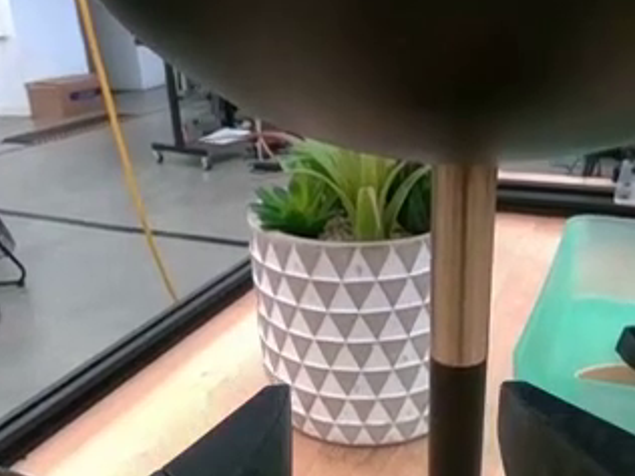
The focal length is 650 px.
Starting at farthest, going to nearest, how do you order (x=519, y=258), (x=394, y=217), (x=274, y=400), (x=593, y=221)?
(x=519, y=258) → (x=593, y=221) → (x=394, y=217) → (x=274, y=400)

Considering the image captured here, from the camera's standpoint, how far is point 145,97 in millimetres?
5490

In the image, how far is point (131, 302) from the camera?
246.8 cm

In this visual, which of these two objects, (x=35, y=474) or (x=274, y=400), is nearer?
(x=274, y=400)

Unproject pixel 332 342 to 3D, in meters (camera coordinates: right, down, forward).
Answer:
(0.009, 0.058, 0.356)

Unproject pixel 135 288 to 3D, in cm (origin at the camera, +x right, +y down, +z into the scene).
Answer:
(-71.9, 20.3, 258.8)

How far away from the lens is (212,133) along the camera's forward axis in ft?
15.014

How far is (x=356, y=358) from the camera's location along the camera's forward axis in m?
0.357

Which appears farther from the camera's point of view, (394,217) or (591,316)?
(591,316)

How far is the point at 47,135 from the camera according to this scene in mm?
5201

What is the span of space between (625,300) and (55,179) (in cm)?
405.8

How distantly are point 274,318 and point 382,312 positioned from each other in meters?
0.067

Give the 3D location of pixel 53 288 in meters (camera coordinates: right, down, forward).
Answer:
(-1.060, 0.206, 2.623)

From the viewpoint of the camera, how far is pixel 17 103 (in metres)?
5.518

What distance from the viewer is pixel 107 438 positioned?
1.359ft

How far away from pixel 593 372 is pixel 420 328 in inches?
5.60

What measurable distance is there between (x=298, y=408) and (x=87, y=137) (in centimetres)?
520.6

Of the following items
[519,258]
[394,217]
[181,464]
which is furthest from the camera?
[519,258]

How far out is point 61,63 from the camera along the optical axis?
561.9 centimetres

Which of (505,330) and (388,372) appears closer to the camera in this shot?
(388,372)

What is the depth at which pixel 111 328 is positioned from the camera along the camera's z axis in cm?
227.7

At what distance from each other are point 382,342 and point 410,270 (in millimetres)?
44

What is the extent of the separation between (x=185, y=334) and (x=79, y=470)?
0.581 ft
